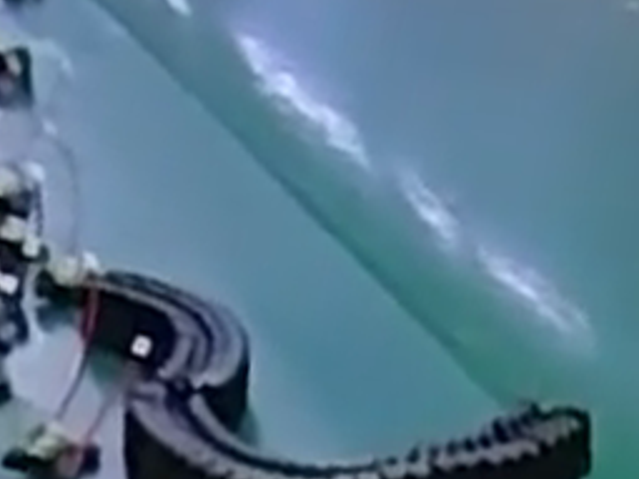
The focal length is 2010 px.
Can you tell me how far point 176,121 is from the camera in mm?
1125

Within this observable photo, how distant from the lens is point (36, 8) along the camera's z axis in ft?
4.035

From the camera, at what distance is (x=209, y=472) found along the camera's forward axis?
0.565m

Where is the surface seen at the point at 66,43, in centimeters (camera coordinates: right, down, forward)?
(-13.9, -10.8, 113.6)

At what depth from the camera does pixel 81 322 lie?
710 millimetres

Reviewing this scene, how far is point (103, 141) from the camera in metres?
1.163

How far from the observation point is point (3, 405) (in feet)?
2.164

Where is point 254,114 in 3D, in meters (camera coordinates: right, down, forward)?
(-0.036, -0.071, 1.146)

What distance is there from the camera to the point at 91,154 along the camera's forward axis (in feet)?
3.843

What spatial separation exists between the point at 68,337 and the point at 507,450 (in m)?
0.203

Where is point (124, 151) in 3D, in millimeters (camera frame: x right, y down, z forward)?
(-110, -50, 1161)

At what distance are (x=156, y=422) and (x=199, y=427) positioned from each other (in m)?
0.012

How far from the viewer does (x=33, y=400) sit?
2.194ft

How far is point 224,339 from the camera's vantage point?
2.071 ft
